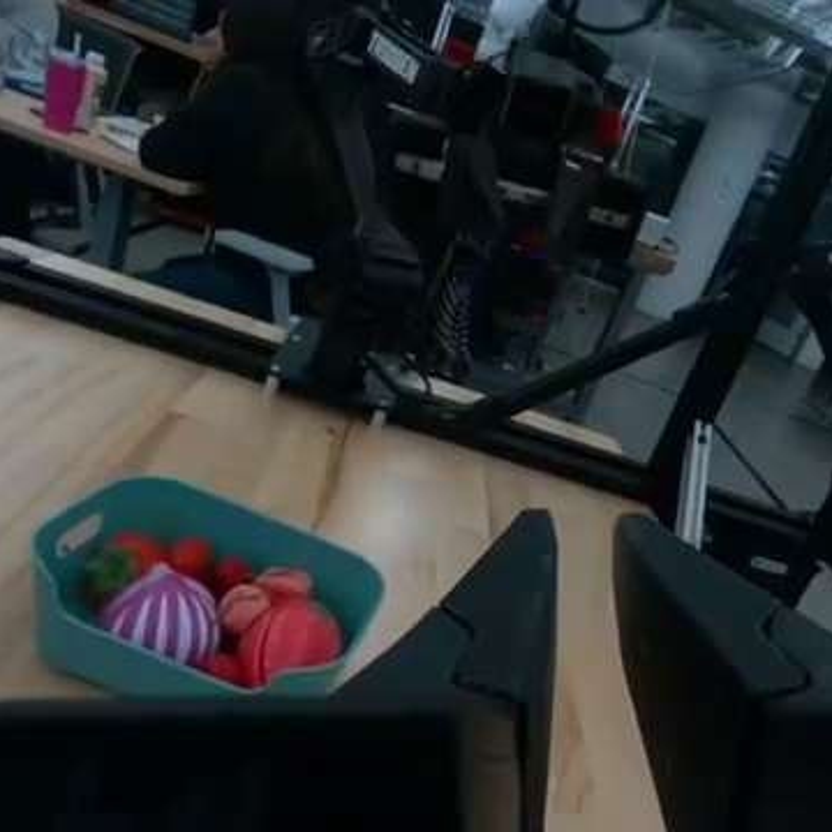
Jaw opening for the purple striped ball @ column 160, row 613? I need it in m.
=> 0.051
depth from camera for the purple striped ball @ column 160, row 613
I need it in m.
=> 0.348
